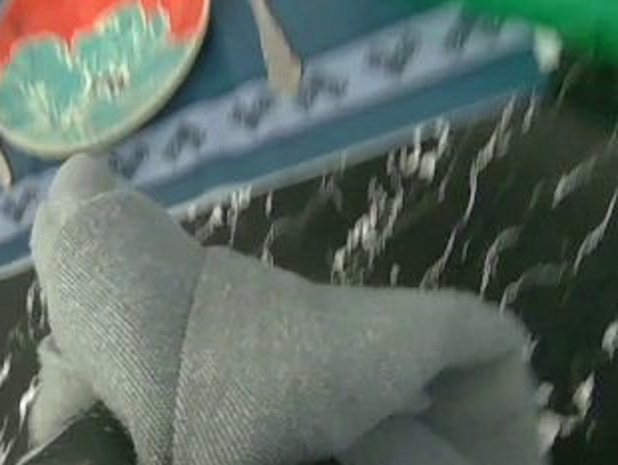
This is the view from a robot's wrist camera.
In camera coordinates, the point at (523, 4) has a depth of 48.5cm.
From where the picture was taken, the point at (294, 210) is about 52.9cm away.
Straight-line distance, the point at (294, 210) to the point at (68, 322): 42.7cm.
The point at (605, 254) appears at a camera distance of 45.6cm.
The point at (30, 108) has a depth from the camera of 62.1cm.
